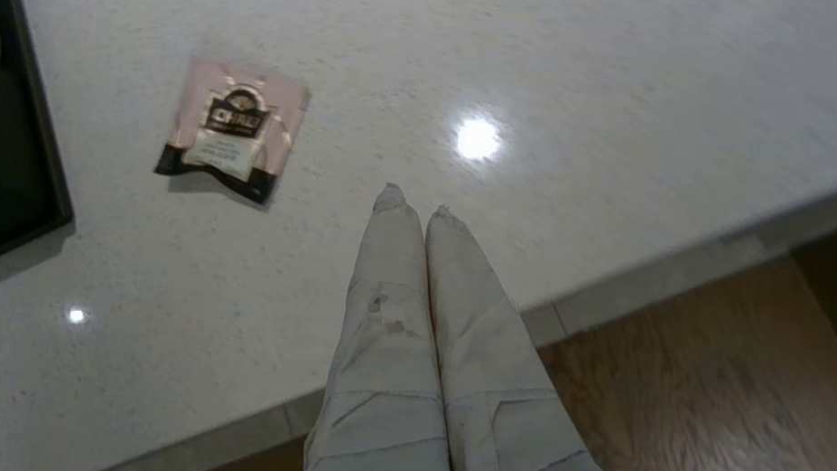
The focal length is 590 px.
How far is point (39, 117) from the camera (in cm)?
44.0
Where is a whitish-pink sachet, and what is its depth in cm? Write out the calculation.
Pixel: (236, 127)
Edge pixels: (217, 178), (254, 68)
Size in pixels = sqrt((254 - 217)^2 + (178 - 68)^2) = 116 px
True size: about 8.5 cm
Distance = focal length * true size / size in pixels = 590 * 8.5 / 116 = 43.2 cm
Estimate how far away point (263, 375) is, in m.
0.384
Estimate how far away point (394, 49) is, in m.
0.398
